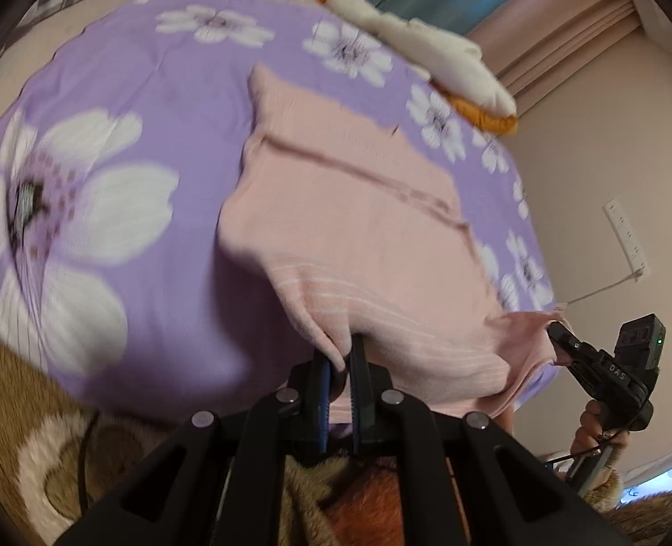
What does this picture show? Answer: A black gripper holds the edge of a pink cloth item spread on a purple bed cover with white flowers, while a second hand-held gripper holds it on the right.
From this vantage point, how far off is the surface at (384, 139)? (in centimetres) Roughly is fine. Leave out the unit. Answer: 39
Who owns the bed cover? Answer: The photo can't tell us who owns it.
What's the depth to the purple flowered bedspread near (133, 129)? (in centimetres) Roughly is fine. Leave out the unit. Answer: 16
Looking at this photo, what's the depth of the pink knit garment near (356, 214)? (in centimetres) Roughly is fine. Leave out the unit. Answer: 26
